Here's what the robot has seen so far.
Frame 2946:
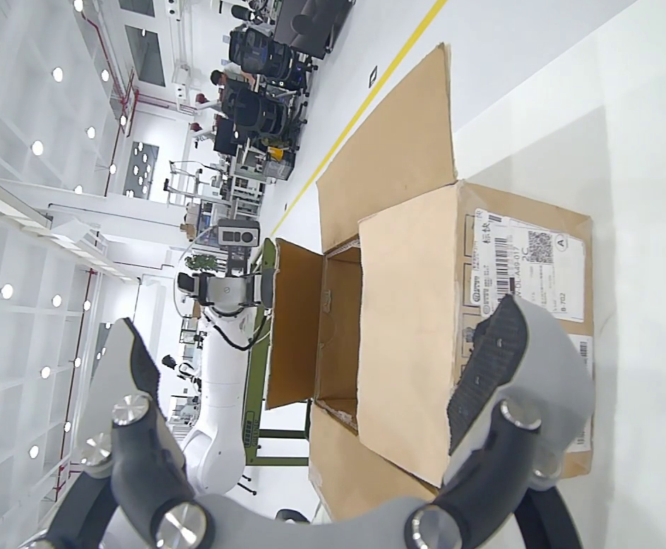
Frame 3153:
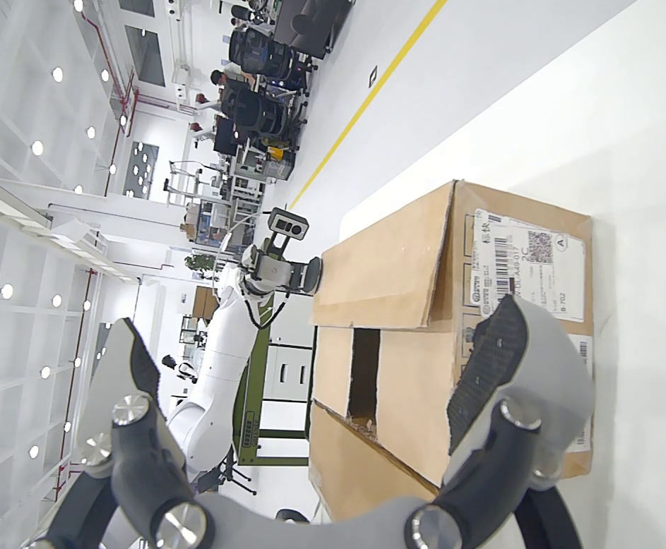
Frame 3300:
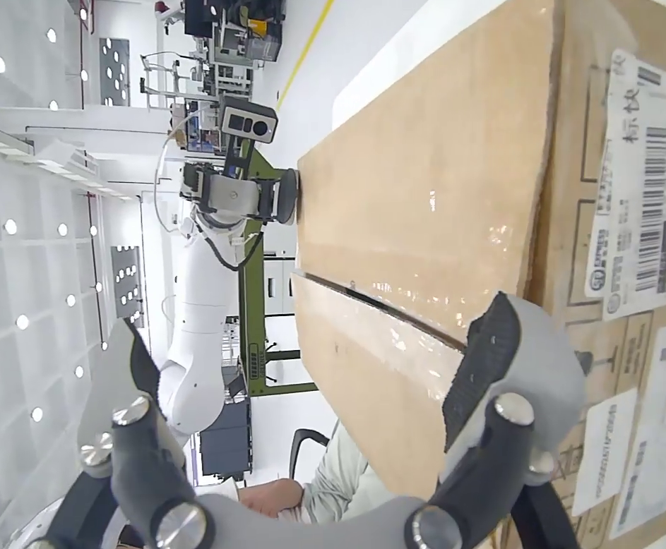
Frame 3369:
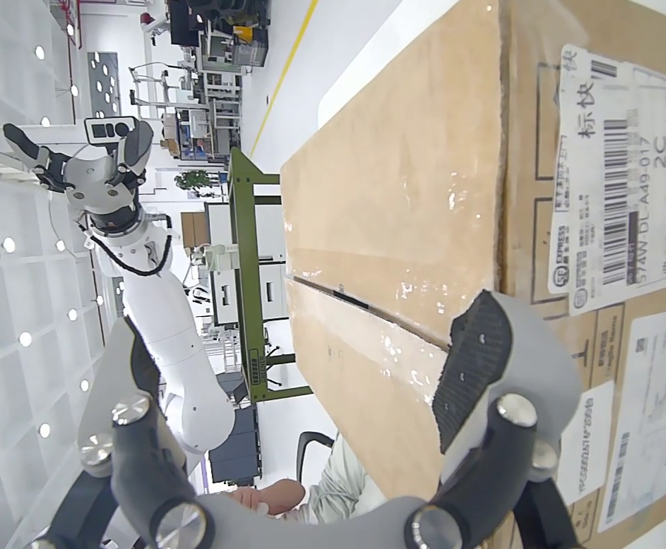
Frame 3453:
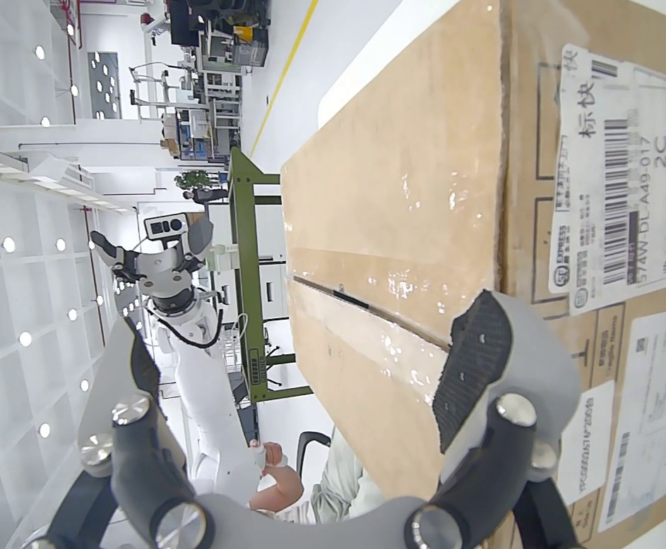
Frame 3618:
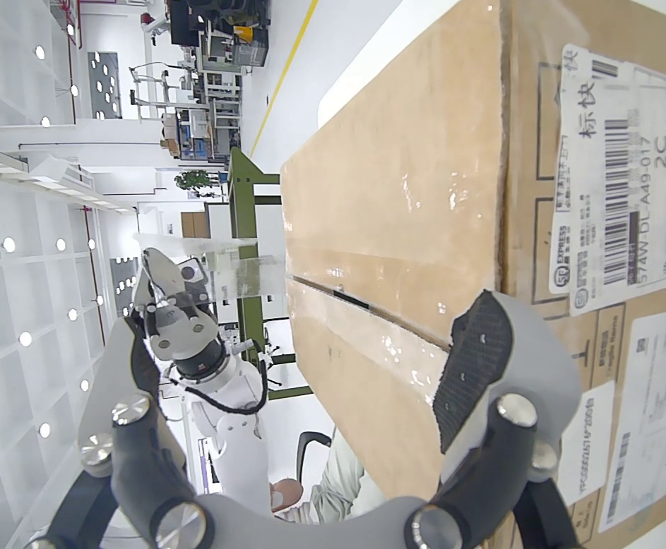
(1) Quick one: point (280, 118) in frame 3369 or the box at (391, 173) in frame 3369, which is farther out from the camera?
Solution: point (280, 118) in frame 3369
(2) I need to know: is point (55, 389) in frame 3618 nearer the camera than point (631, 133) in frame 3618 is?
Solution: no
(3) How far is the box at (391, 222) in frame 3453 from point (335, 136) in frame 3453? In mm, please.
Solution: around 91 mm
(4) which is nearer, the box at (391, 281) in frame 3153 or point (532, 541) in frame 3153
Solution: point (532, 541) in frame 3153
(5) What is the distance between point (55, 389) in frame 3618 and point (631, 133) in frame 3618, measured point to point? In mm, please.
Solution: around 7150 mm
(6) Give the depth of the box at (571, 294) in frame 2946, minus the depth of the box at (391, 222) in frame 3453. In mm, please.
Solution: 141 mm
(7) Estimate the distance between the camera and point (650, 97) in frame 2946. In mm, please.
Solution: around 277 mm
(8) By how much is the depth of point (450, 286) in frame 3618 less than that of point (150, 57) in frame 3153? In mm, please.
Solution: 5870 mm
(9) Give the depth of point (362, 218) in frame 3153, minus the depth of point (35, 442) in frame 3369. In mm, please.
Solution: -3651 mm
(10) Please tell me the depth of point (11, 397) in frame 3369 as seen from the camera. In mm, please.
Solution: around 4252 mm
